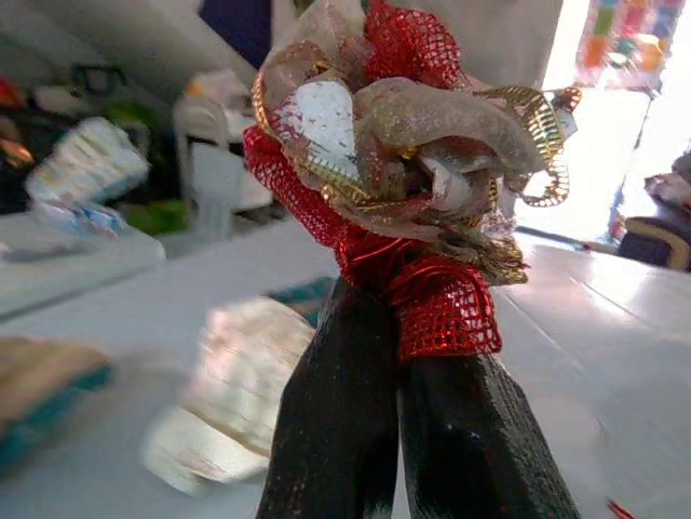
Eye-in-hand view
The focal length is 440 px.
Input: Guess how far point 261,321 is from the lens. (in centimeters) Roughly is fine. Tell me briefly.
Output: The depth is 25 cm.
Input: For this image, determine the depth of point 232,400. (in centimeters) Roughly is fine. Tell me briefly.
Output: It's about 21 cm away.
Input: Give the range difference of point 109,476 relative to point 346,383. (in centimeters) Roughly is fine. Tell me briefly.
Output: by 15 cm
